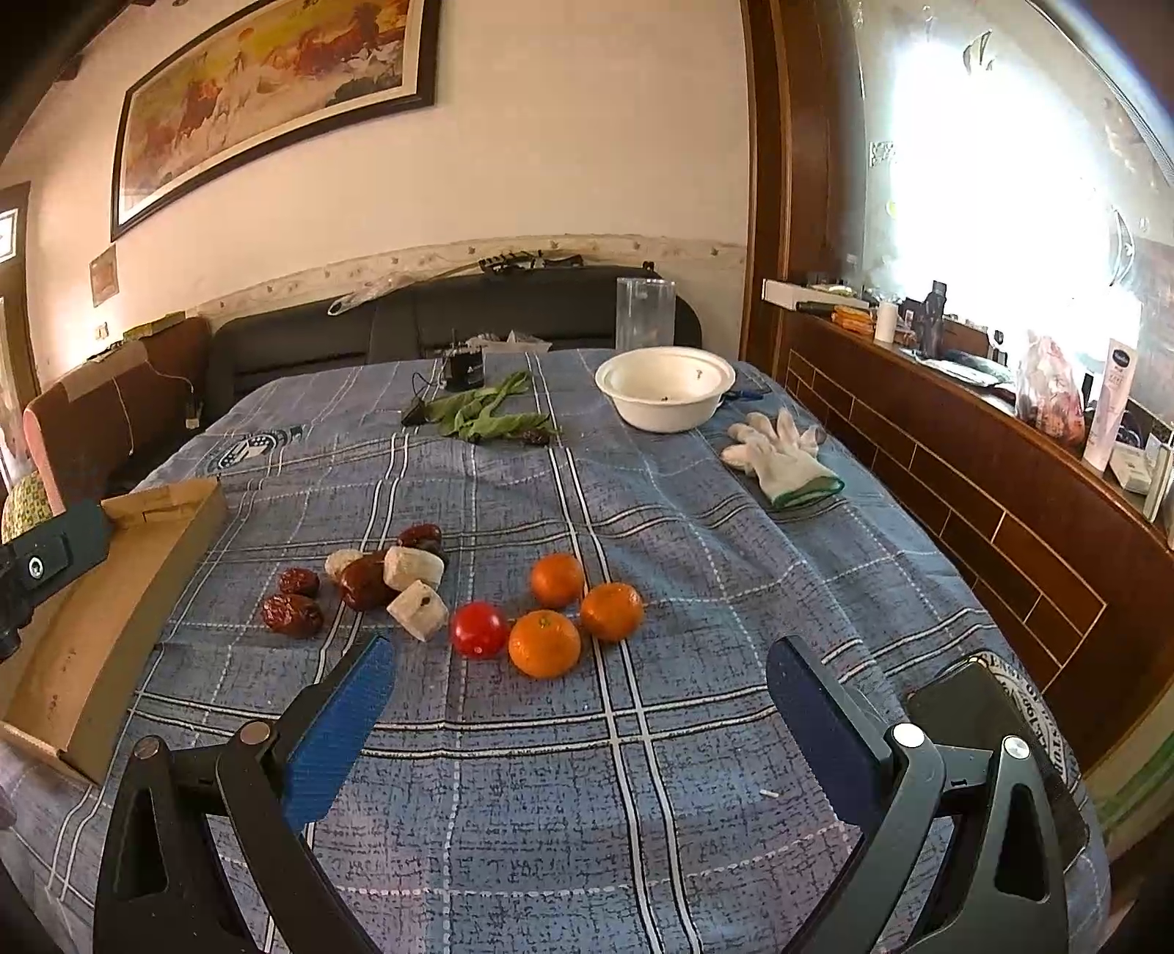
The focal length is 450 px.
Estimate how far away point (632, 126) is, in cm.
117.7
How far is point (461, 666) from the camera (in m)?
0.22
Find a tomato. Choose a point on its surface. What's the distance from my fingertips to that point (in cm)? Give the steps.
Where the fingertips would meet: pixel (583, 630), depth ≈ 12.9 cm
Tomato: pixel (478, 630), depth ≈ 21.6 cm
Ahead = object depth − fingertip depth = 21.6 − 12.9 = 8.7 cm
Right of the fingertips ≈ -5.2 cm
Down from the fingertips ≈ 2.6 cm
Straight-line distance = √(ahead² + right² + down²) = √(8.7² + (-5.2)² + 2.6²) = 10.5 cm
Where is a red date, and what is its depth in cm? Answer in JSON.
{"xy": [291, 614], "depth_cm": 22.0}
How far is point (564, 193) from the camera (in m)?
1.31
